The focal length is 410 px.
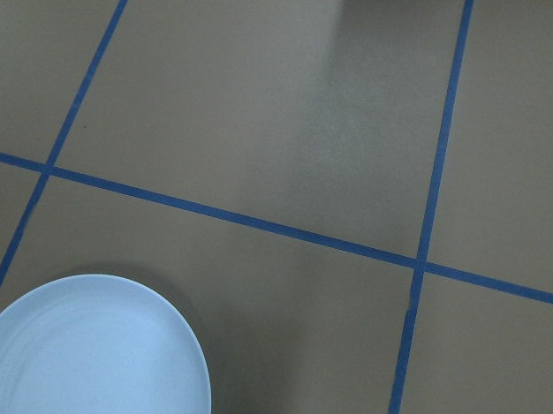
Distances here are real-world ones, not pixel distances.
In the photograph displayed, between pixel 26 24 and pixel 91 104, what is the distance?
0.474ft

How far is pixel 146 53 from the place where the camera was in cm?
47.6

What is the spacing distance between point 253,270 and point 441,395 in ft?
0.688

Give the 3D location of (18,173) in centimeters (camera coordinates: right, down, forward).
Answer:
(-28.0, -3.6, 44.2)

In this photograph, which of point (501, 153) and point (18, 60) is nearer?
point (501, 153)

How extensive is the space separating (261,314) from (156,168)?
191 millimetres

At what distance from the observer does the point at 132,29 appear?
48.5cm

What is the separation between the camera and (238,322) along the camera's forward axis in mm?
398

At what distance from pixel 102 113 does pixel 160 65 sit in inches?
3.35

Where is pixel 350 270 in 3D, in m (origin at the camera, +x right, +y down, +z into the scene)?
(0.073, 0.063, 0.407)

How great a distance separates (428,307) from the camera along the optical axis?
396 mm

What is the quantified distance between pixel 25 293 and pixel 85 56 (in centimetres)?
27.4

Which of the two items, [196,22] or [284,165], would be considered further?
[196,22]

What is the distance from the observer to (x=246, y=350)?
39.1cm

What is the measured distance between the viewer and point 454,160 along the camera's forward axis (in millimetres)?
433

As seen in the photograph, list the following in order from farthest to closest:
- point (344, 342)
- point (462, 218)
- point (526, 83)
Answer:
point (526, 83) > point (462, 218) > point (344, 342)

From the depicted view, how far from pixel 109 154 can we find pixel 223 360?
24.9 cm

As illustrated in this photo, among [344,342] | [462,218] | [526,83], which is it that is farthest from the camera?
[526,83]

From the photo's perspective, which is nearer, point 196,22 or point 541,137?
point 541,137

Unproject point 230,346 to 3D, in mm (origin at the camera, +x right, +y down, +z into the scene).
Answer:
(-44, 134, 393)

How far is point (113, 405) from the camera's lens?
1.245ft

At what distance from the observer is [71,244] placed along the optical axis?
421 mm

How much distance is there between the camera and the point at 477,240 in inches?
16.18
